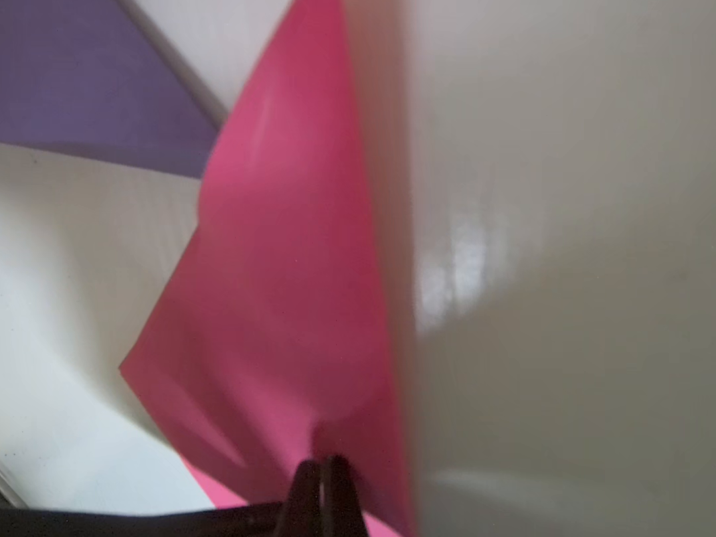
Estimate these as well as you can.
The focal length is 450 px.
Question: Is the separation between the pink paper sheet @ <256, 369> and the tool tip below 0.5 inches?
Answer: no

